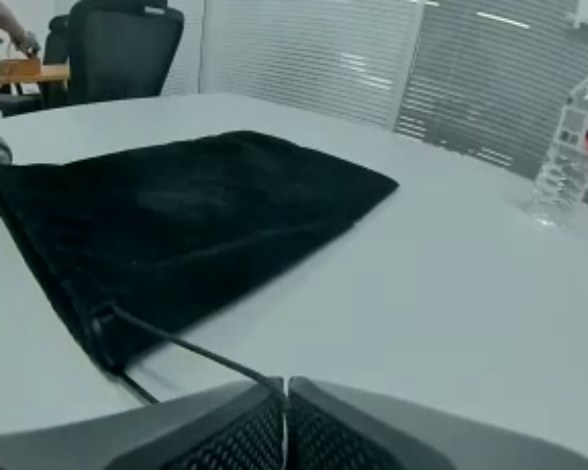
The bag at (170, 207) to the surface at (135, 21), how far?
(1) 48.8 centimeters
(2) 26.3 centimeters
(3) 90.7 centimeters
3
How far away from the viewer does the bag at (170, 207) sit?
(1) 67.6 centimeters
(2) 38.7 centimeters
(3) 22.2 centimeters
3
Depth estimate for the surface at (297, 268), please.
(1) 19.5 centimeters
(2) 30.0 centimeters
1
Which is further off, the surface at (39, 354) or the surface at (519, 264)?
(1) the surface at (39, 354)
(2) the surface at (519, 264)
2
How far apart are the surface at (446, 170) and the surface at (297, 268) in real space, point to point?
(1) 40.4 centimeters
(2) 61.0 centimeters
1
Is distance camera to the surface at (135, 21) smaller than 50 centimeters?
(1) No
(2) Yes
1
